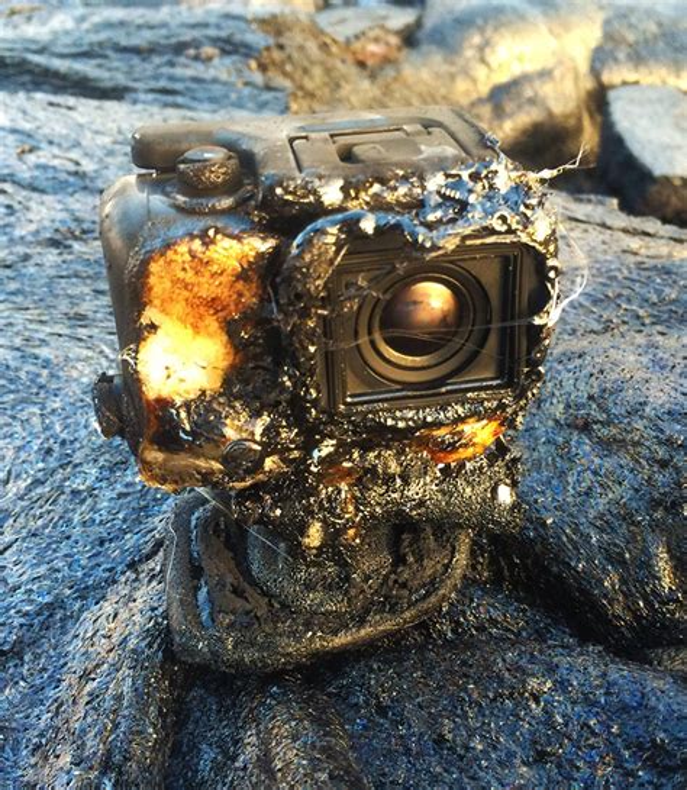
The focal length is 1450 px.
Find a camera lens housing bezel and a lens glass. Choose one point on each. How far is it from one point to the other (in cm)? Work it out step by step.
Camera lens housing bezel: pixel (451, 366), depth ≈ 22.7 cm
Lens glass: pixel (421, 318), depth ≈ 22.0 cm
Gap in the image plane ≈ 0.9 cm
Depth gap = 22.7 − 22.0 = 0.7 cm
Total distance = √(gap in the image plane² + depth gap²) = √(0.9² + 0.7²) = 1.1 cm
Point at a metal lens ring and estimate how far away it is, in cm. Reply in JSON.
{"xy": [445, 351], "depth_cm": 22.6}
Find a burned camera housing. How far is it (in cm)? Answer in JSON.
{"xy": [325, 364], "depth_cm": 21.9}
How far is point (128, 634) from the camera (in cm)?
26.1
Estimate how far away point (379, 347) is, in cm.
22.2
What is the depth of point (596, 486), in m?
0.285
